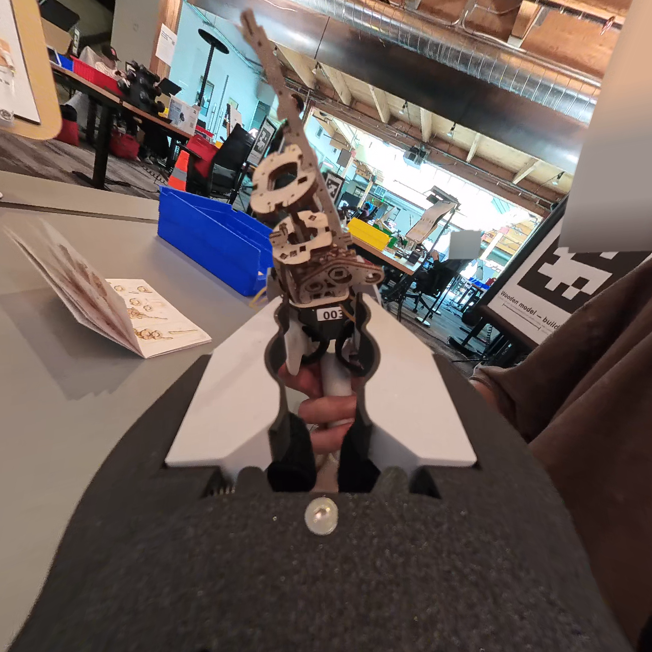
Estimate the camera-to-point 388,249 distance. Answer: ~234 cm.
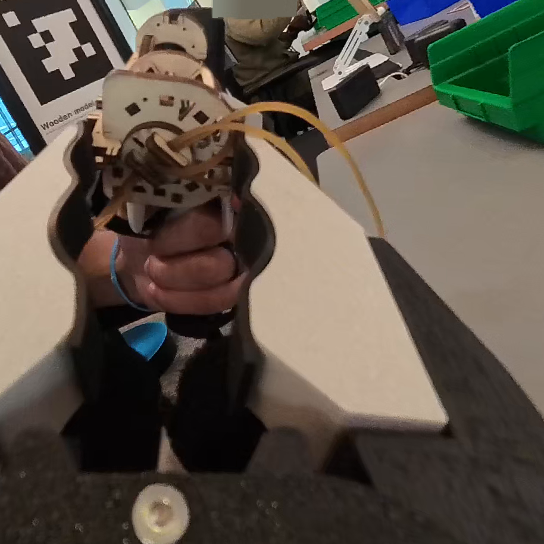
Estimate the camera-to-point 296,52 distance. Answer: ~214 cm.
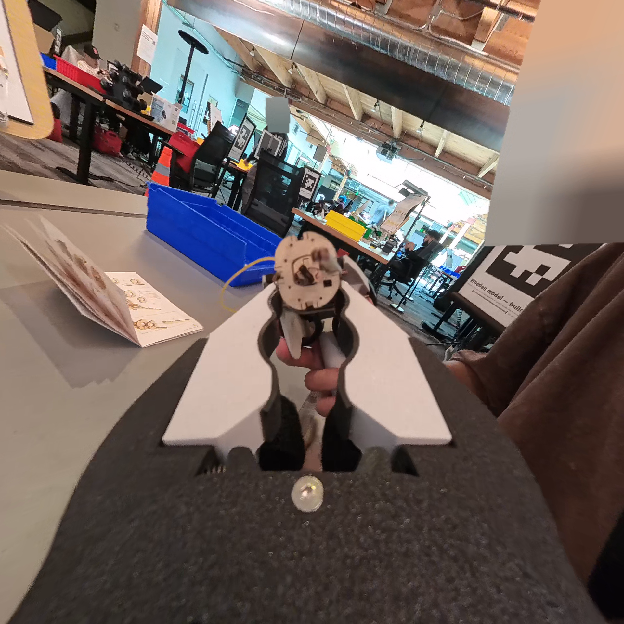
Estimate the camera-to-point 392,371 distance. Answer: ~8 cm.
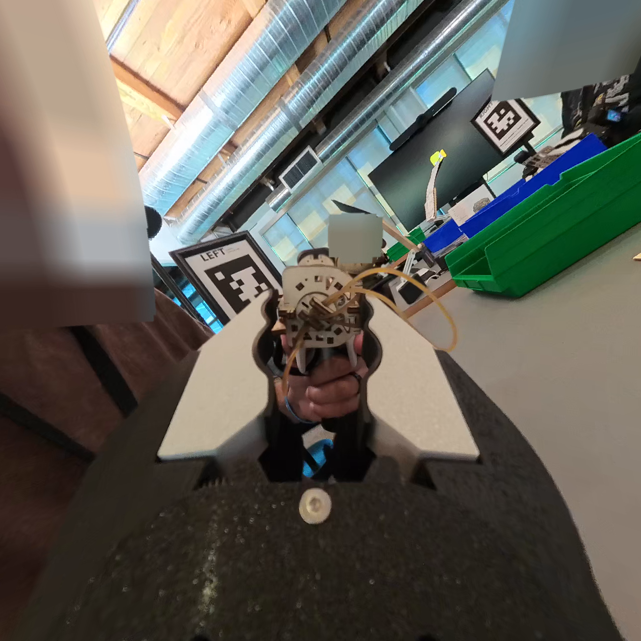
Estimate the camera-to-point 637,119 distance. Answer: ~87 cm.
